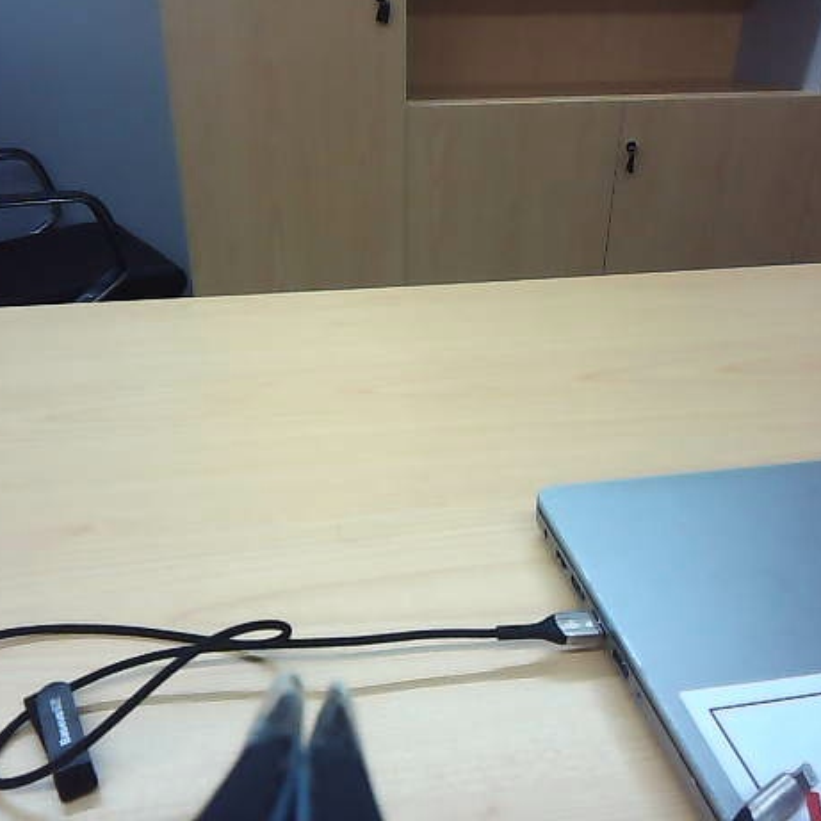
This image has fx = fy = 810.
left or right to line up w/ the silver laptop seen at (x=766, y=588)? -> right
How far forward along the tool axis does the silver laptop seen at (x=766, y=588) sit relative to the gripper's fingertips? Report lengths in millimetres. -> about 186 mm
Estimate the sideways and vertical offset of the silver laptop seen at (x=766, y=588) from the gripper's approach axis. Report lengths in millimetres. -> right by 160 mm and down by 148 mm
